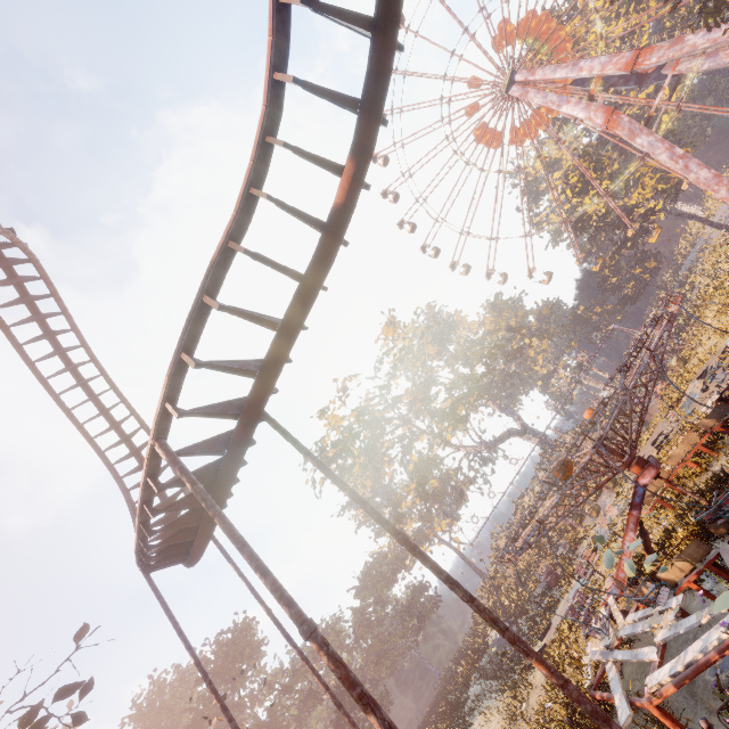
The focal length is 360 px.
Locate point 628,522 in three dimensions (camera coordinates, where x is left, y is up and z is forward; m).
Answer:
(-8.43, -5.04, 11.65)

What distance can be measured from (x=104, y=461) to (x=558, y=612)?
1023 inches

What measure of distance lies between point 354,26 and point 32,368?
61.1ft

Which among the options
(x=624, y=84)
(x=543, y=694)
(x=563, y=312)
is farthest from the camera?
(x=563, y=312)

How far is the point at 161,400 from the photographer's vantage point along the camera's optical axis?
5977mm

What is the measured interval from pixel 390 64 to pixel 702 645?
426 inches

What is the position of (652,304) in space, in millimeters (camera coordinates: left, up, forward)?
(-52275, 10869, 66250)

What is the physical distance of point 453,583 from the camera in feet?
17.9

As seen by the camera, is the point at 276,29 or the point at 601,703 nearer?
the point at 276,29

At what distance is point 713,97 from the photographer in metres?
71.4

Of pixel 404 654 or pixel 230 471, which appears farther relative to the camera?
pixel 404 654

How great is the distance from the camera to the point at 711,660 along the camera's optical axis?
20.4 feet

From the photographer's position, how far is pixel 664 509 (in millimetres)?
13602

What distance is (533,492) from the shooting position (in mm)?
40000

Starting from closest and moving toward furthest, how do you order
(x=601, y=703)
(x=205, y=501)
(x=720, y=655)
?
(x=205, y=501), (x=720, y=655), (x=601, y=703)

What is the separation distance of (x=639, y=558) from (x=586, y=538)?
15811 millimetres

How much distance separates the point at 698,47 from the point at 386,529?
149 ft

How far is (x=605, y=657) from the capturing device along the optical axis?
9.27 metres

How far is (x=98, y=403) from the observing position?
18031 millimetres

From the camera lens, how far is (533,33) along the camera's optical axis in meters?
38.5

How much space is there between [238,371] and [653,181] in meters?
56.9

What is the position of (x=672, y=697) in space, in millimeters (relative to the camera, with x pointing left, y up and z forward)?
(-6822, -7377, 8070)

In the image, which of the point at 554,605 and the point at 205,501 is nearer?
the point at 205,501
